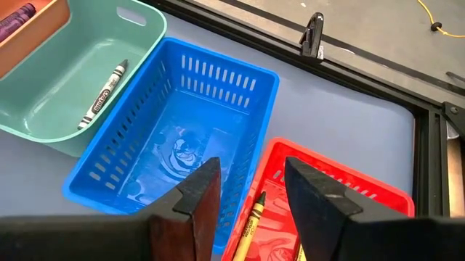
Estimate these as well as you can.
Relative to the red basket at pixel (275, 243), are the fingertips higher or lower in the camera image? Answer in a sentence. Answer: In the camera image, the fingertips appear higher than the red basket at pixel (275, 243).
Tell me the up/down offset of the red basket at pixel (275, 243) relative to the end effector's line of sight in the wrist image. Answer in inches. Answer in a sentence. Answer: In the wrist camera image, the vertical offset of the red basket at pixel (275, 243) from the gripper's pointing line is 4.0 inches down.
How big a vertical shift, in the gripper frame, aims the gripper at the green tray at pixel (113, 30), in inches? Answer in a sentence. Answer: In the tool frame, the up-or-down offset from the tool line to the green tray is 2.7 inches up.
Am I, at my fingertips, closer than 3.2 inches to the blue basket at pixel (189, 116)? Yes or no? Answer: no
